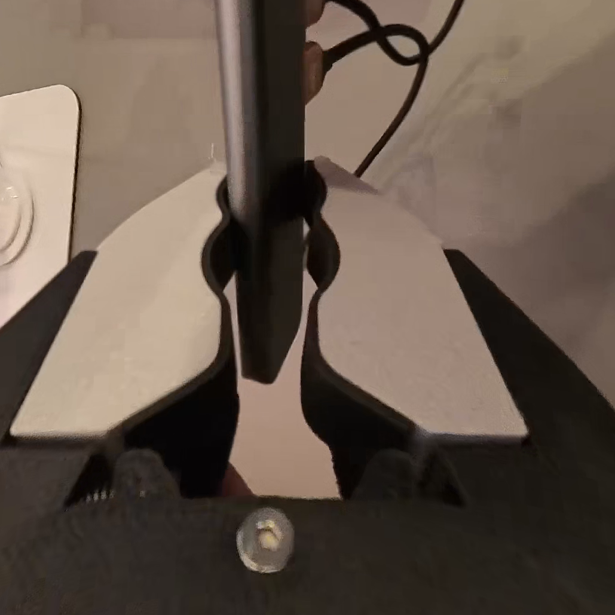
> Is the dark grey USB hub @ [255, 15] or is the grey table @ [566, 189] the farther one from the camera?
The grey table, by depth.
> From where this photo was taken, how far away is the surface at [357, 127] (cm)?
27.6 centimeters, roughly.
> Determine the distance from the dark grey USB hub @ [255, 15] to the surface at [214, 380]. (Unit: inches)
I get 2.4 inches.
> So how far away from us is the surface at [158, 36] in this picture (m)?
Roughly 0.326 meters.
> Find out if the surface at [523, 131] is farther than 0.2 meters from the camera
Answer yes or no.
Yes
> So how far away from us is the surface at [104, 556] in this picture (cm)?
The camera is 5.3 centimeters from the surface at [104, 556].
